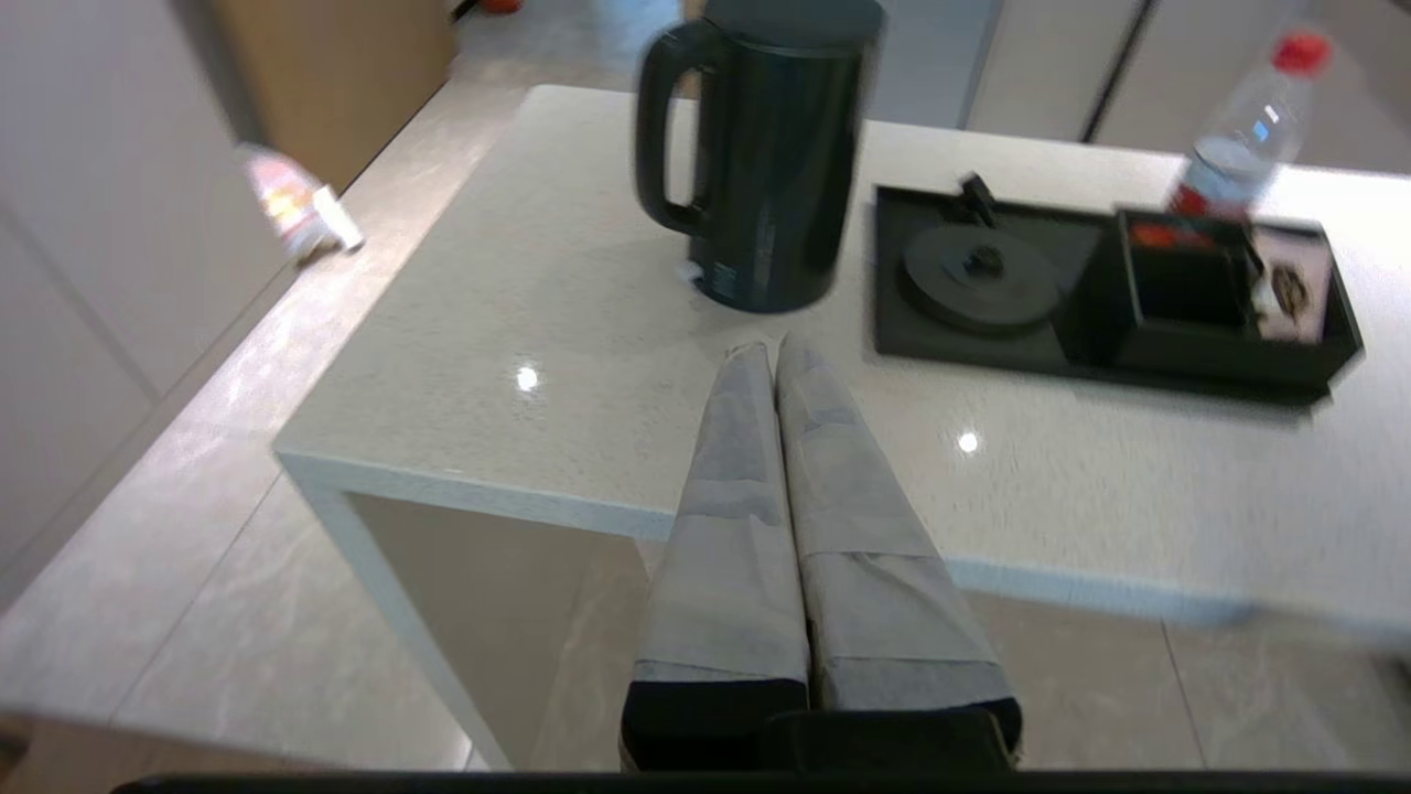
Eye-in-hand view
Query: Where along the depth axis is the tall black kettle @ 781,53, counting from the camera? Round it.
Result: 46 centimetres
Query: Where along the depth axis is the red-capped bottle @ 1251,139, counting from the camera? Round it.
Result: 56 centimetres
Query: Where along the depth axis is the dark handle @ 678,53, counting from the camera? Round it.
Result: 46 centimetres
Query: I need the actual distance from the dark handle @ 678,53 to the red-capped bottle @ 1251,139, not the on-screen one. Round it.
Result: 46 centimetres
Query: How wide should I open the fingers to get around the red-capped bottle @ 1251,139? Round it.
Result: 7 centimetres
